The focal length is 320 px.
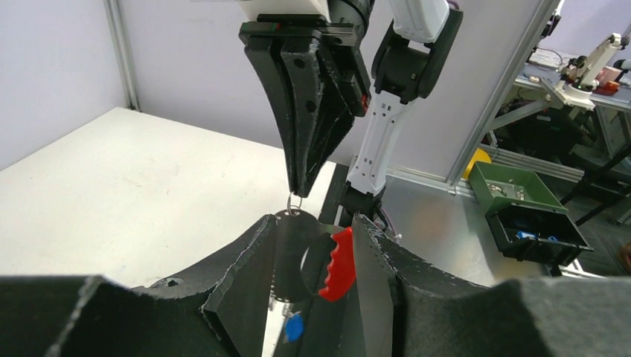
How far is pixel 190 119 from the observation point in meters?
0.981

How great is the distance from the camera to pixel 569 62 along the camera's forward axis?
168.7 centimetres

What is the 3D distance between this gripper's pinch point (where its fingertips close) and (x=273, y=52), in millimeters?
119

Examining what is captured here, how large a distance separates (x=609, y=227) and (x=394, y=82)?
2.547 metres

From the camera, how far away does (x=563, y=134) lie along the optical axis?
2.211m

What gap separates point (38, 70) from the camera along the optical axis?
0.696 metres

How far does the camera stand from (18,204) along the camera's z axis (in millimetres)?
638

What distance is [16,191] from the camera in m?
0.664

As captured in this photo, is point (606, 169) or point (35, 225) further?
point (606, 169)

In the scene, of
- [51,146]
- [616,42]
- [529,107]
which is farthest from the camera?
[529,107]

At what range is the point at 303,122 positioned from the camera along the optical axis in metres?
0.234

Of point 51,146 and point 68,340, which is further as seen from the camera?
point 51,146

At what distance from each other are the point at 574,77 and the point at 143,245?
2.096m

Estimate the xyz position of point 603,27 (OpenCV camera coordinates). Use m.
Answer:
(2.016, -1.091, 2.263)

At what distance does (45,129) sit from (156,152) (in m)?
0.248

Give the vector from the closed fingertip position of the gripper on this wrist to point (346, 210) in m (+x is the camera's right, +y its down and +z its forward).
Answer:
(0.056, 0.041, 0.520)

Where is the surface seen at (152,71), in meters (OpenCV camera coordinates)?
(-0.478, -0.315, 0.912)

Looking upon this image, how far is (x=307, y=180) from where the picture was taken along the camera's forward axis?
264 mm

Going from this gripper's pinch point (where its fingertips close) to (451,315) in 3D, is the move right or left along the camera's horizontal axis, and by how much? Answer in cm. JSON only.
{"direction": "right", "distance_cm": 2.0}

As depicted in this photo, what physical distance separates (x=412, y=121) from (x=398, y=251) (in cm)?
80.0

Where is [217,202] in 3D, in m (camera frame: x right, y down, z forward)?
(-0.230, 0.048, 0.726)

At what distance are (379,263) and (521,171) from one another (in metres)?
1.035

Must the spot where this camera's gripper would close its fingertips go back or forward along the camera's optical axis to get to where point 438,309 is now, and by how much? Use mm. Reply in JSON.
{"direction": "back", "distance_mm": 104}

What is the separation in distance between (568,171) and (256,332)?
8.819ft

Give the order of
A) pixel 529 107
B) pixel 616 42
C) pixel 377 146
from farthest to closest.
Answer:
pixel 529 107 → pixel 616 42 → pixel 377 146

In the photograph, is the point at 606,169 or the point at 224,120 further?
the point at 606,169

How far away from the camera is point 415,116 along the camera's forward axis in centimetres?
83.6
